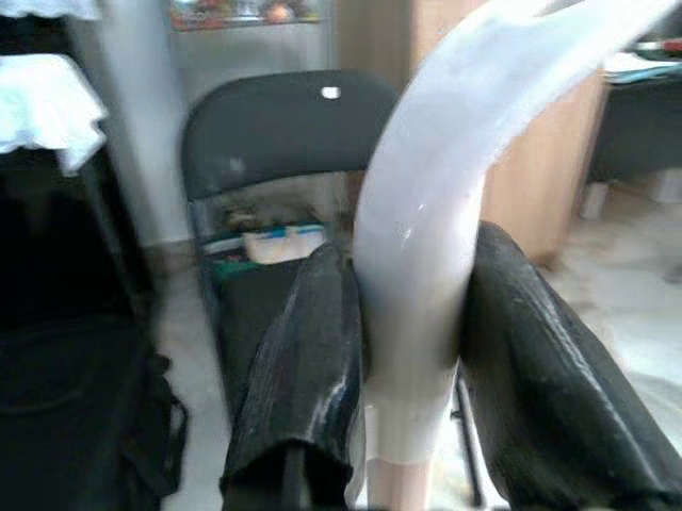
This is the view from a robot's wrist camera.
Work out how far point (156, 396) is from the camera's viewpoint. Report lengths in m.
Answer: Somewhere near 0.858 meters.
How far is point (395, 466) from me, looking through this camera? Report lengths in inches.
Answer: Roughly 4.3 inches from the viewpoint.
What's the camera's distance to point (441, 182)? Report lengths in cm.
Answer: That's 6.4 centimeters.
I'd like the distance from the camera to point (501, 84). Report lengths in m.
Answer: The depth is 0.060 meters.
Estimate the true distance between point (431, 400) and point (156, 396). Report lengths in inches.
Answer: Roughly 35.4 inches in a straight line.
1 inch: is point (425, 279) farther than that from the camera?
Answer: Yes.
